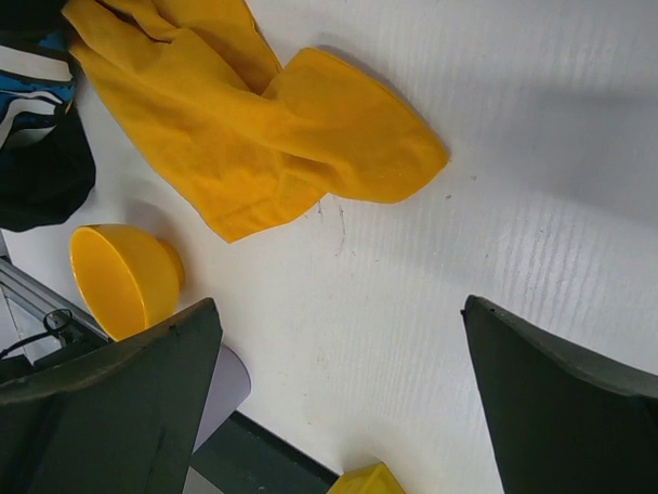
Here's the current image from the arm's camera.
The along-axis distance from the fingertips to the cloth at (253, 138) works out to 111 mm.
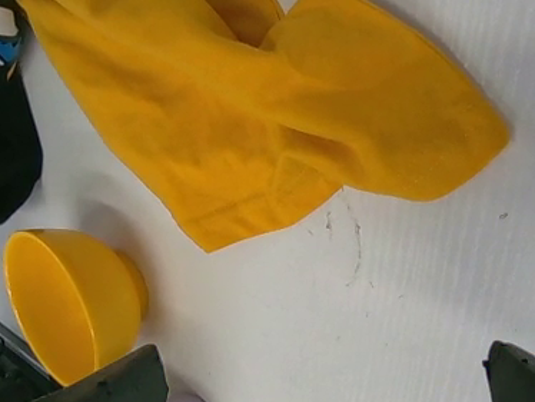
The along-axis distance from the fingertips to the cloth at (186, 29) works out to 141 mm.
